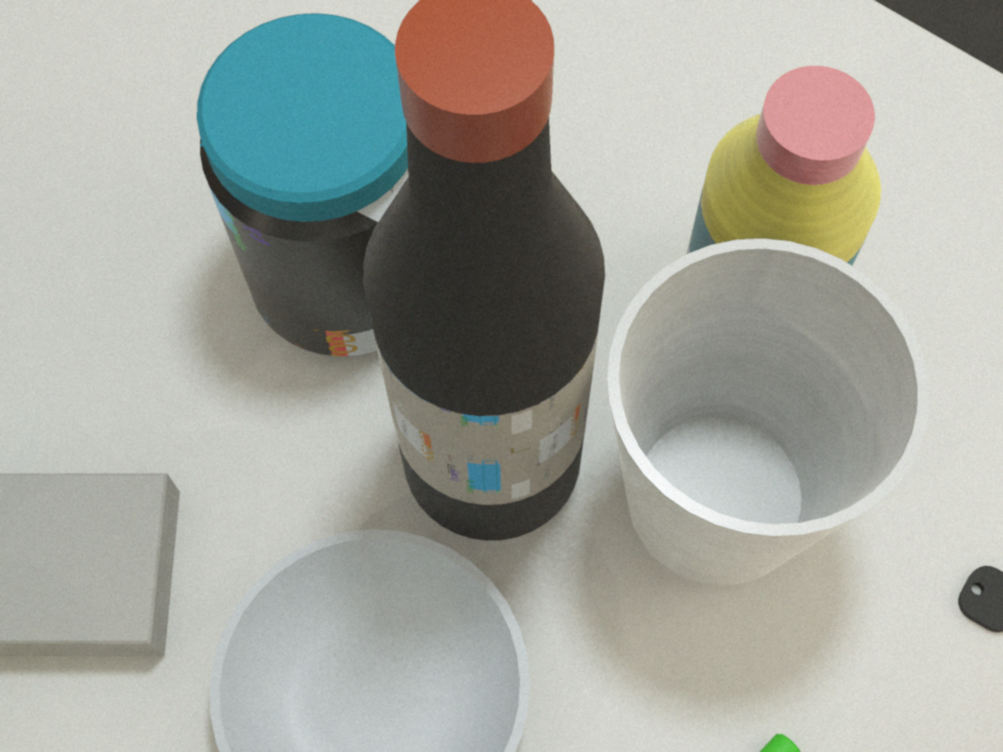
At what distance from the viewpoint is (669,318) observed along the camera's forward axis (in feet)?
1.357

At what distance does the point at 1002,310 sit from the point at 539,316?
23.7 centimetres

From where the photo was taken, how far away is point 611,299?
504mm

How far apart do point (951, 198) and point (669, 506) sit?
8.16 inches

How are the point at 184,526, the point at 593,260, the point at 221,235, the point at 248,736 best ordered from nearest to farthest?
the point at 593,260 < the point at 248,736 < the point at 184,526 < the point at 221,235

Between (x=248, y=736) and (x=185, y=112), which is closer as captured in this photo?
(x=248, y=736)

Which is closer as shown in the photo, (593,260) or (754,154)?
(593,260)

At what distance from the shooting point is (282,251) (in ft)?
1.380

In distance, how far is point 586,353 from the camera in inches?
14.36

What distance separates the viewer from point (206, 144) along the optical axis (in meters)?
0.403

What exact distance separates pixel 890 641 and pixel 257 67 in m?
0.264

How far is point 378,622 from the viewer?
0.457 m

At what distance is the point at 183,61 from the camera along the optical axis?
0.544 m

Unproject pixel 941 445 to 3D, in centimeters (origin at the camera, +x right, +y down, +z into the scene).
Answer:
(14.8, 2.3, 48.2)

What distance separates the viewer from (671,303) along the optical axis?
40.7 cm

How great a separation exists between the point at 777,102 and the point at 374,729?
0.223 meters

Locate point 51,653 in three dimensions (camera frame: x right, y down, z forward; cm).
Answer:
(-14.2, 8.8, 45.4)
